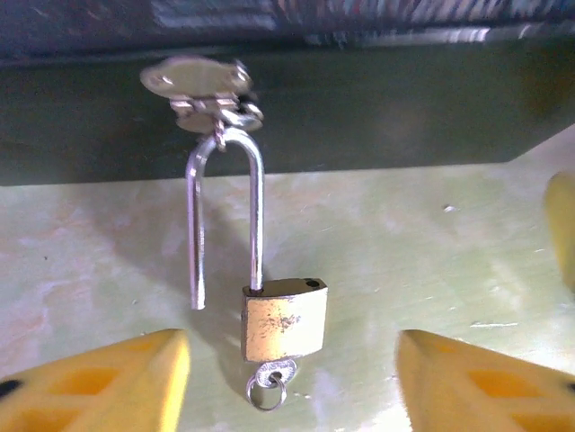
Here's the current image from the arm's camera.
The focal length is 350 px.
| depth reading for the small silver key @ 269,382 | 5.3 inches |
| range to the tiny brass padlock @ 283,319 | 4.7 inches |
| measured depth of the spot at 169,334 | 3.3 inches |
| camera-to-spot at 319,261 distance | 5.7 inches |
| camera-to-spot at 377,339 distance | 5.4 inches |
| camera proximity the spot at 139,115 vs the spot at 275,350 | the spot at 139,115 |
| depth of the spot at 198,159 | 3.7 inches |
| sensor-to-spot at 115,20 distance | 2.8 inches |
